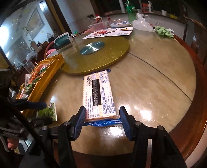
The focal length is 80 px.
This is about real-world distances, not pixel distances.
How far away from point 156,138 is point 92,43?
416mm

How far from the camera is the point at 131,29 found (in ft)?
1.265

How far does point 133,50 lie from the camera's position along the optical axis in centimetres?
26.9

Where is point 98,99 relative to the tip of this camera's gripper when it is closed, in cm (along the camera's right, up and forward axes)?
(-0.8, 1.6, 0.2)

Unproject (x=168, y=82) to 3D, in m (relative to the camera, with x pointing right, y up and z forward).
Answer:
(0.170, 0.013, 0.155)

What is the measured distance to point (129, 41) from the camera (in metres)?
0.321

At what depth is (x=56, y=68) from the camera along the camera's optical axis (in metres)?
0.269

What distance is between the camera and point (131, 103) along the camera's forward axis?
0.159 m

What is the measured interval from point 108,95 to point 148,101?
0.091 m

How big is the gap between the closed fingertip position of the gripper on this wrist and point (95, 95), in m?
0.028

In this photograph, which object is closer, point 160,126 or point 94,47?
point 160,126

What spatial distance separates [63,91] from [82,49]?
22.3cm

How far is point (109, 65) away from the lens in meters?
0.250

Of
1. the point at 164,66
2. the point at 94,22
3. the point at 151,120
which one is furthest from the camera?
the point at 94,22

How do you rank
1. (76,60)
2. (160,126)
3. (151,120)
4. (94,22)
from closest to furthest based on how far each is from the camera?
(160,126) → (151,120) → (76,60) → (94,22)

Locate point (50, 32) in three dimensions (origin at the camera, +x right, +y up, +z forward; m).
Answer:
(-1.106, 1.179, 1.123)

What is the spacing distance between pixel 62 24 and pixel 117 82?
196.6 centimetres

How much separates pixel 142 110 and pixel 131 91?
2.08 inches

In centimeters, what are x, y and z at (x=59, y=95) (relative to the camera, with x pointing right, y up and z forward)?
(-14.5, -2.7, 23.9)

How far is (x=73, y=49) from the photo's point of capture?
0.400 m

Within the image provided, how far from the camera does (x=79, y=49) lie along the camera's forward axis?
36.5cm

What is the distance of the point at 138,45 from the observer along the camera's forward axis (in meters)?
0.282

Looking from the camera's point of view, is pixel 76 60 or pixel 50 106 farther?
pixel 76 60

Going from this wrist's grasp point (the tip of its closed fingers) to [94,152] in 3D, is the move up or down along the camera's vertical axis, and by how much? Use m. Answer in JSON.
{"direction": "down", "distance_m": 0.090}

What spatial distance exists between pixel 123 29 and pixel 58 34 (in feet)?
5.236

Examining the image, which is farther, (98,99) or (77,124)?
(98,99)

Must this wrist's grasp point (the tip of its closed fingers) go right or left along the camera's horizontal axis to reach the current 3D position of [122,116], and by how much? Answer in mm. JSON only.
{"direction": "right", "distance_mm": 26}
